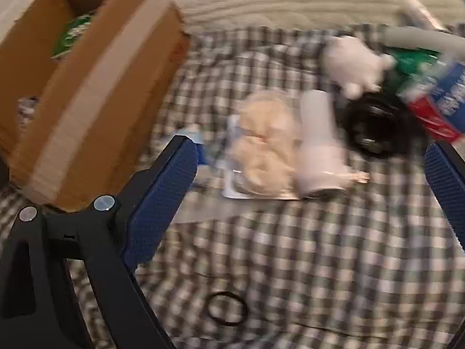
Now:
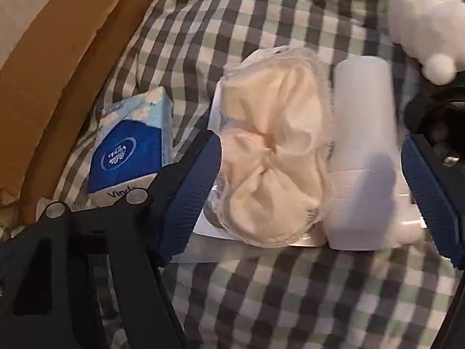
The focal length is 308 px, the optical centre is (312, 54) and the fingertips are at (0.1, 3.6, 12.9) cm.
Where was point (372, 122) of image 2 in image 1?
[320, 126]
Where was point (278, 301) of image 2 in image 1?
[277, 231]
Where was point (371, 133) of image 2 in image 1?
[319, 131]
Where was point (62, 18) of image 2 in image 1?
[128, 86]
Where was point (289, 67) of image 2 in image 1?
[270, 101]
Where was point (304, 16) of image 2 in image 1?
[277, 72]
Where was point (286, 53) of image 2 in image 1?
[267, 94]
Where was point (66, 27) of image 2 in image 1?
[131, 91]
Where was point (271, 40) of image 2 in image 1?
[258, 88]
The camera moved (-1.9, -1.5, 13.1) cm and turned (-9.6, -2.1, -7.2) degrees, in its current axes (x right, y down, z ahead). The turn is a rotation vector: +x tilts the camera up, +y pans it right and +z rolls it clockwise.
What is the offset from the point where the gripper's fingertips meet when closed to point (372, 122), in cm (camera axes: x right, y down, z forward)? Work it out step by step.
In image 1: (320, 126)
Lens distortion: small
Without the rotation = (320, 126) rotated by (9.6, 2.1, 7.2) degrees = (325, 74)
Shift in y = 74 − 122 = -48 px
Pixels from centre = 74 − 54 = 20 px
Depth = (focal length × move down − pixels from centre × move ahead) / shift = (308 × (-1.5) − 20 × 13.1) / (-48) = (-462 − 262) / (-48) = -724 / (-48) = 15.1 cm
Right of the camera ≈ 3.1 cm
Down from the camera ≈ 3.4 cm
From the fingertips = (right, down, depth) − fingertips = (3.1, 3.4, 15.1) − (0.1, 3.6, 12.9) = (3.0, -0.2, 2.2) cm
Between the fingers? no
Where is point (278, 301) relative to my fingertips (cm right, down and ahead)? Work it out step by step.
In image 1: (277, 231)
Lens distortion: too large to triangulate
Depth by eye ≈ 11.0 cm
Right of the camera ≈ -1.6 cm
Down from the camera ≈ 11.7 cm
From the fingertips = (right, down, depth) − fingertips = (-1.6, 11.7, 11.0) − (0.1, 3.6, 12.9) = (-1.7, 8.1, -1.9) cm
Between the fingers? no
